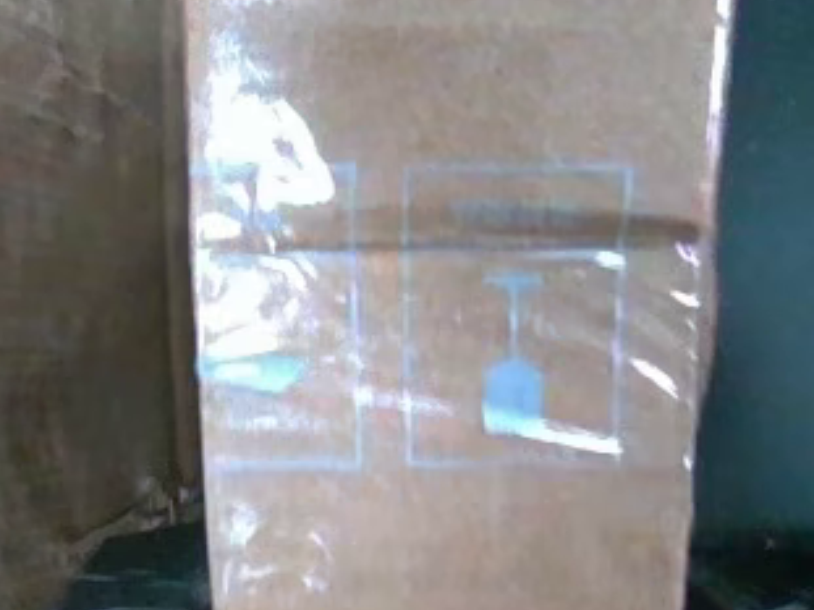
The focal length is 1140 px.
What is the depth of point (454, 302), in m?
0.119
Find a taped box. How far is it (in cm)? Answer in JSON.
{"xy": [454, 53], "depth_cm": 11.3}
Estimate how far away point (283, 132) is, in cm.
11.5
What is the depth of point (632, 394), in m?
0.121
